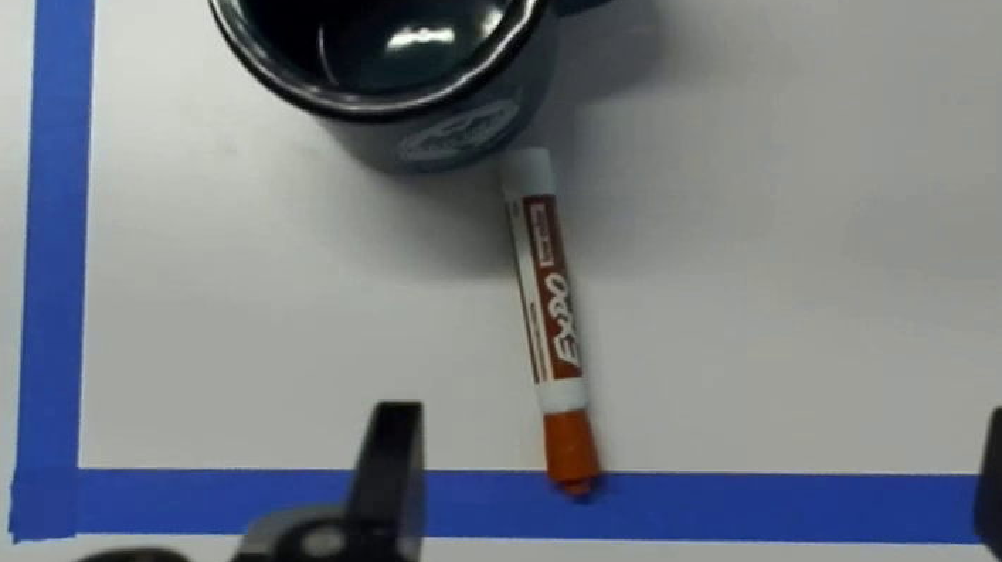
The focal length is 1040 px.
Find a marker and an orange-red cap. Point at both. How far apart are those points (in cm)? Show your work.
Marker: pixel (526, 169), depth ~ 37.2 cm
Orange-red cap: pixel (563, 428), depth ~ 35.8 cm
Gap in the image plane ~ 9.2 cm
Depth gap = 37.2 - 35.8 = 1.4 cm
Straight-line distance = sqrt(gap in the image plane**2 + depth gap**2) = sqrt(9.2**2 + 1.4**2) = 9.3 cm
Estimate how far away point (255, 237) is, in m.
0.39
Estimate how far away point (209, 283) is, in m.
0.39
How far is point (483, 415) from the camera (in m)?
0.37
